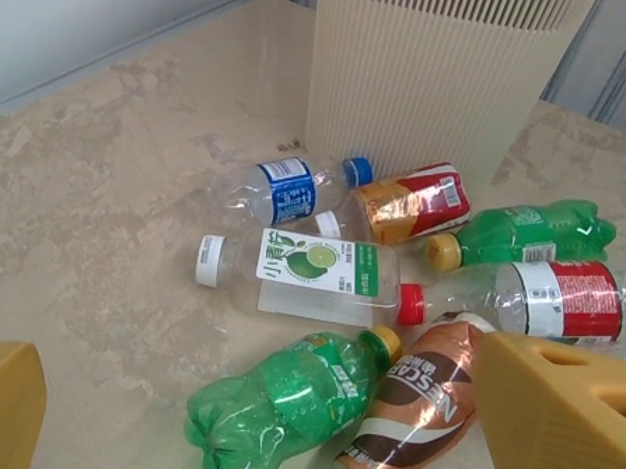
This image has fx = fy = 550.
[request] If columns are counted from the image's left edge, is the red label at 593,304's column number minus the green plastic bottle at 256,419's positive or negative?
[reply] positive
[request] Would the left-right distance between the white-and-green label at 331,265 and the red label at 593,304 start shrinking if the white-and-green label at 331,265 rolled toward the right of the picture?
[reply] yes
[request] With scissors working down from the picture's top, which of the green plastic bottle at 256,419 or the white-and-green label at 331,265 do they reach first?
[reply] the white-and-green label
